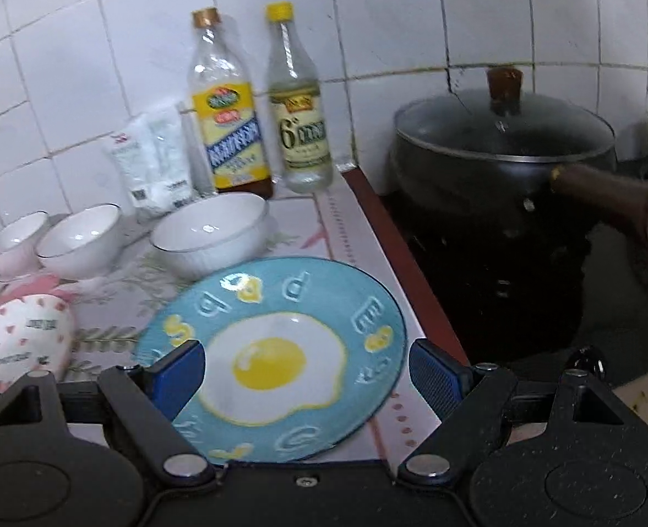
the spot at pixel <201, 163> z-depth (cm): 55
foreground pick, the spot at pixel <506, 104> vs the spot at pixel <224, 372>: spot at pixel <224, 372>
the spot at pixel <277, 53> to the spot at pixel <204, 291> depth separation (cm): 11
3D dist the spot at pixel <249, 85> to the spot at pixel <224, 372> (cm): 34
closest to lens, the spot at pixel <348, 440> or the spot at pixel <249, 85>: spot at pixel <348, 440>
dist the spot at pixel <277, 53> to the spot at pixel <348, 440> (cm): 44
